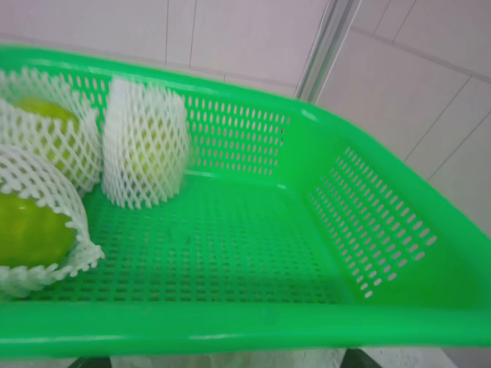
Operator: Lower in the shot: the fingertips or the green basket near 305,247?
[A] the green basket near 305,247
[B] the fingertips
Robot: [B]
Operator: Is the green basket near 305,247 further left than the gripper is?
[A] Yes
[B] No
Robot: [B]
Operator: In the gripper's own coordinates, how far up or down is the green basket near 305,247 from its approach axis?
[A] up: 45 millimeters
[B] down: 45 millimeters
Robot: [B]
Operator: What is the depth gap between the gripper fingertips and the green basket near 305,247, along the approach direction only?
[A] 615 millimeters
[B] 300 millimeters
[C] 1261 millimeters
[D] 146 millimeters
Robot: [D]
